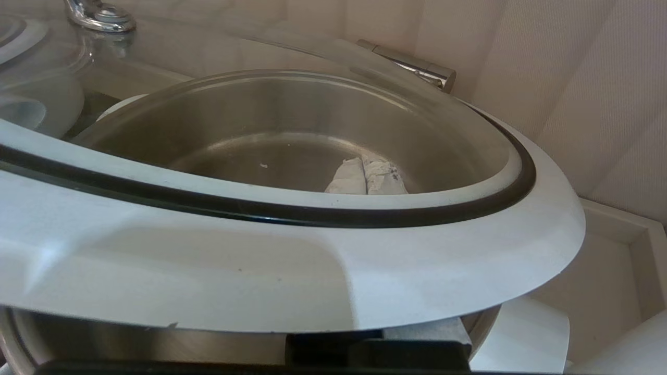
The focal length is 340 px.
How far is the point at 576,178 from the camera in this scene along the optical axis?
346 millimetres

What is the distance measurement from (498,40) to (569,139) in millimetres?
122

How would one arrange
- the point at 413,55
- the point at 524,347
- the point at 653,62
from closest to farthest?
the point at 524,347
the point at 653,62
the point at 413,55

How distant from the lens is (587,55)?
0.933 ft

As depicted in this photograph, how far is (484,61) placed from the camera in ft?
1.06

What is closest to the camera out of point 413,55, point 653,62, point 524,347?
point 524,347

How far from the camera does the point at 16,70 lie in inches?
14.35

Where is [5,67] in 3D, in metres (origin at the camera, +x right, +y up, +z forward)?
(-0.350, 0.132, 0.353)

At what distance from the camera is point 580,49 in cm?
28.4

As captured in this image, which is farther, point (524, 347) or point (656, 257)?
point (656, 257)

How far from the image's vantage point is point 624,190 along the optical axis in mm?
331

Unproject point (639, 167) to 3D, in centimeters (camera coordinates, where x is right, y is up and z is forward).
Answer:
(29.2, 2.3, 31.4)

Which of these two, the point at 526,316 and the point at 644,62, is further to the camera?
the point at 644,62

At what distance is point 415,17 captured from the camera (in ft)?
1.08

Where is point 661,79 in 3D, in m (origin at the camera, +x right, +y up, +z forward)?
(0.270, 0.092, 0.272)

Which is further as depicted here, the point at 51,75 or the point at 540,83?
the point at 51,75

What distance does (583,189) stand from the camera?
0.35m

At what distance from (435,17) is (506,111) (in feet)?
0.39

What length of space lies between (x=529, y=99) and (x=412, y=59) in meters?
0.12

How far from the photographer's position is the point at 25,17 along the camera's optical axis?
433 mm

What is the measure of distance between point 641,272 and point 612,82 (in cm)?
18.2

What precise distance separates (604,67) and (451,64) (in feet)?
0.42

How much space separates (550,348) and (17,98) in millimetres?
518
